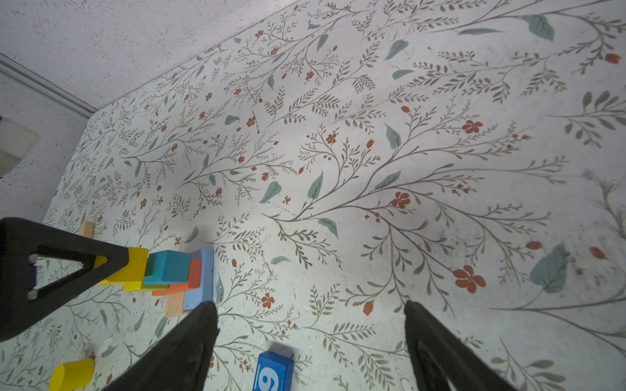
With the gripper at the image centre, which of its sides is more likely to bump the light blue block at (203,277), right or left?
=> Left
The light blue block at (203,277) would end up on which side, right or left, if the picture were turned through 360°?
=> Left
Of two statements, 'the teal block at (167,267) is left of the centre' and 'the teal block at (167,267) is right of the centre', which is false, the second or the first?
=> The second
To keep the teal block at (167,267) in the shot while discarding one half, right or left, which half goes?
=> Right
